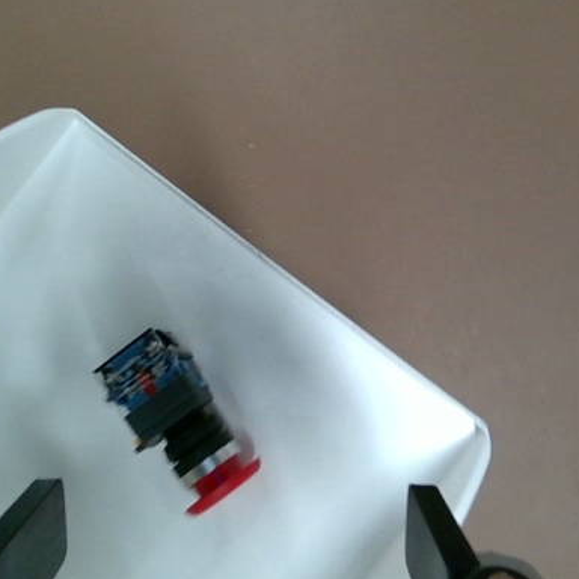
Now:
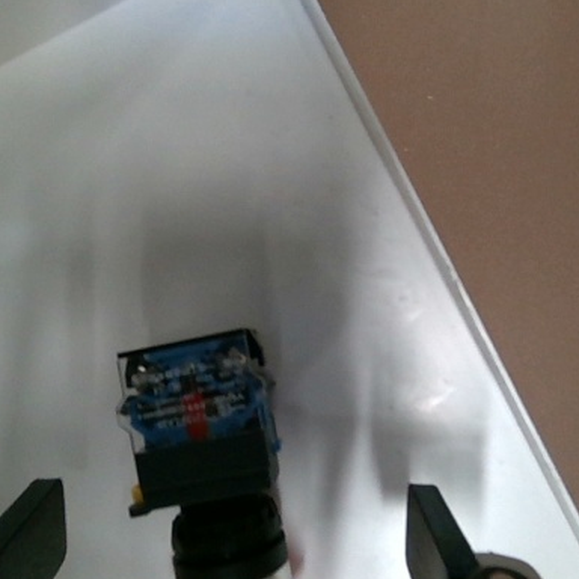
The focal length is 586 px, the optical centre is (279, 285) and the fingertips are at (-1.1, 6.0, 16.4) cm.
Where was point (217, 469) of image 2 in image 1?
[169, 404]
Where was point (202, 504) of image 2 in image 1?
[171, 426]
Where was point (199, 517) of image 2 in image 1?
[173, 434]
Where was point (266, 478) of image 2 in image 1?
[196, 397]
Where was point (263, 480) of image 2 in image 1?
[195, 398]
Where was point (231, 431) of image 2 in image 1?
[167, 382]
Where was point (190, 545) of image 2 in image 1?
[174, 451]
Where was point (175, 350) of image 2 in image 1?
[122, 355]
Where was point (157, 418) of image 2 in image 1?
[127, 393]
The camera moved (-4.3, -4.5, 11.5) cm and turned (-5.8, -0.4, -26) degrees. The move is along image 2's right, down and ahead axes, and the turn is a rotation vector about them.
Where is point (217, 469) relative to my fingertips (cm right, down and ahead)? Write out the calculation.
Same point in image 1: (169, 404)
Lens distortion: small
Corrected for the turn = (169, 404) rotated by (5.8, 0.4, 26) degrees = (147, 287)
Parallax in y = 287 - 469 = -182 px
Pixels from centre = 287 - 285 = 2 px
Depth = (focal length × move down - pixels from centre × move ahead) / parallax = (586 × (-4.5) - 2 × 11.5) / (-182) = (-2637 - 23) / (-182) = -2660 / (-182) = 14.6 cm
Right of the camera = (x - centre x) × depth / focal length = (217 - 279) × 14.6 / 586 = -1.5 cm
Down from the camera = (y - centre y) × depth / focal length = (469 - 285) × 14.6 / 586 = 4.6 cm
From the fingertips = (right, down, depth) - fingertips = (-1.5, 4.6, 14.6) - (-1.1, 6.0, 16.4) = (-0.4, -1.4, -1.8) cm
Would the fingertips close on that exact spot? maybe
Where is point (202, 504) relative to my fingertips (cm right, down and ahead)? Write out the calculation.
Same point in image 1: (171, 426)
Lens distortion: small
Corrected for the turn = (171, 426) rotated by (5.8, 0.4, 26) degrees = (140, 307)
Parallax in y = 307 - 504 = -197 px
Pixels from centre = 307 - 285 = 22 px
Depth = (focal length × move down - pixels from centre × move ahead) / parallax = (586 × (-4.5) - 22 × 11.5) / (-197) = (-2637 - 253) / (-197) = -2890 / (-197) = 14.7 cm
Right of the camera = (x - centre x) × depth / focal length = (202 - 279) × 14.7 / 586 = -1.9 cm
Down from the camera = (y - centre y) × depth / focal length = (504 - 285) × 14.7 / 586 = 5.5 cm
From the fingertips = (right, down, depth) - fingertips = (-1.9, 5.5, 14.7) - (-1.1, 6.0, 16.4) = (-0.8, -0.5, -1.7) cm
Would the fingertips close on that exact spot? yes
